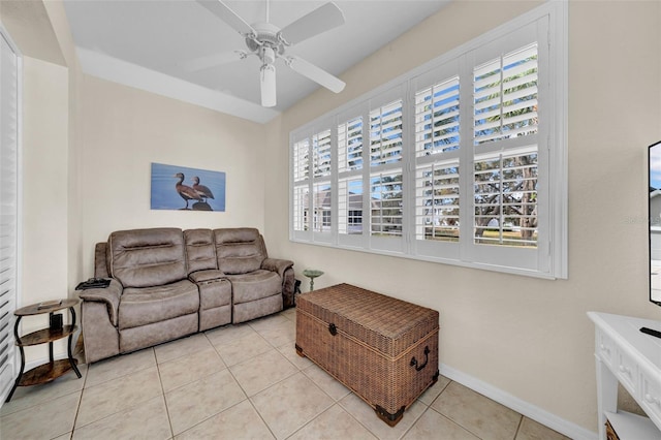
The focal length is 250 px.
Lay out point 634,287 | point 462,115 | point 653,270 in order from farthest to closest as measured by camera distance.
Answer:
point 462,115 → point 634,287 → point 653,270

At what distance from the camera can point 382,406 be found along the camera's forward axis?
4.98ft

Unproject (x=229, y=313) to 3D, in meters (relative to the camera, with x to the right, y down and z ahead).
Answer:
(-1.11, 1.03, 2.74)

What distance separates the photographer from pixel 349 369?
175cm

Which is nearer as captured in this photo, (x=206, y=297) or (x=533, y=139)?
(x=533, y=139)

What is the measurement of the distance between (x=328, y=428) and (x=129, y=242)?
9.29ft

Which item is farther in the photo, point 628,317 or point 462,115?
point 462,115

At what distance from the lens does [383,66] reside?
2.36 metres

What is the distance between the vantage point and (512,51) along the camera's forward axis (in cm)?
158

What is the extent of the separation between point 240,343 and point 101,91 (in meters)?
3.30

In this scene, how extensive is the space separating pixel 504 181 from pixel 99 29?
11.5 feet

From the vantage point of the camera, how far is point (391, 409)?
1478 mm

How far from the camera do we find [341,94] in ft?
9.21

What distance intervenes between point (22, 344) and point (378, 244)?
2.71 meters

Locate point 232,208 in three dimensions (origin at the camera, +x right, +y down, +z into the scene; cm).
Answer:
(-155, -19, 394)

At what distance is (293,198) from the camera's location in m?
3.55

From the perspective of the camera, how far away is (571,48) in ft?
4.55

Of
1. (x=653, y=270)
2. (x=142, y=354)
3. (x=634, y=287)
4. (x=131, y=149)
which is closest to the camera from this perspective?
(x=653, y=270)

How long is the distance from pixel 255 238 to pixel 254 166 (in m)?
1.23

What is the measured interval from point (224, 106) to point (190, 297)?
2714 mm

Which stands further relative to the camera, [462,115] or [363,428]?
[462,115]

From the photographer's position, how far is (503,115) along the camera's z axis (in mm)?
1602

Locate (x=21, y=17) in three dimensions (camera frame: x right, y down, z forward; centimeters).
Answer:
(-199, -130, 159)
